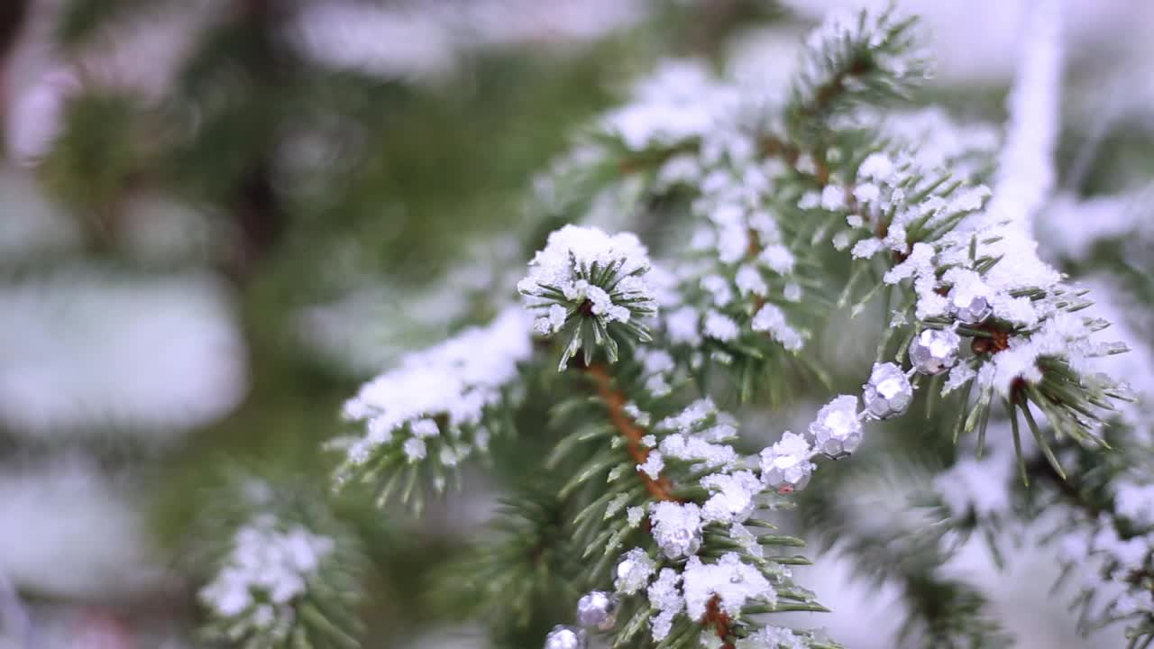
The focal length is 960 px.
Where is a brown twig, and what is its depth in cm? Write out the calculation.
Pixel: (650, 483)
Opposite edges: (594, 362), (733, 647)
Apparent size = √((733 − 594)² + (647 − 362)²) = 317 px
True size ≈ 6.0 cm
Distance from the camera = focal length × true size ÷ apparent size = 960 × 6.0 ÷ 317 = 18.2 cm
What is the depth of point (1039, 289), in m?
0.157
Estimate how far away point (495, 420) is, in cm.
19.7
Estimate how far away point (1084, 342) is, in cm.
15.4
